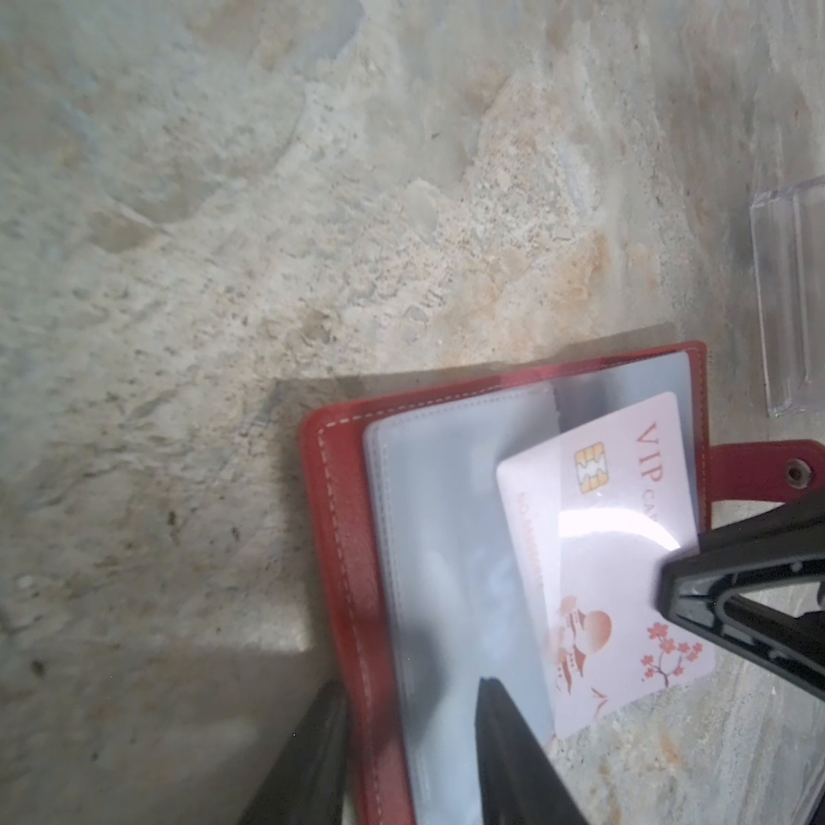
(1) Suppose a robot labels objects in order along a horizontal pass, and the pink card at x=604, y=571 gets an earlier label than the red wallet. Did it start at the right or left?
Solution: Right.
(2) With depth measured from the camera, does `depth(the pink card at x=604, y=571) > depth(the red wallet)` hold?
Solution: Yes.
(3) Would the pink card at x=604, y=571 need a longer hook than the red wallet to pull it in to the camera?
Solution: Yes.
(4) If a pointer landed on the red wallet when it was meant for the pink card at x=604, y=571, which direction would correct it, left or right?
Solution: Right.
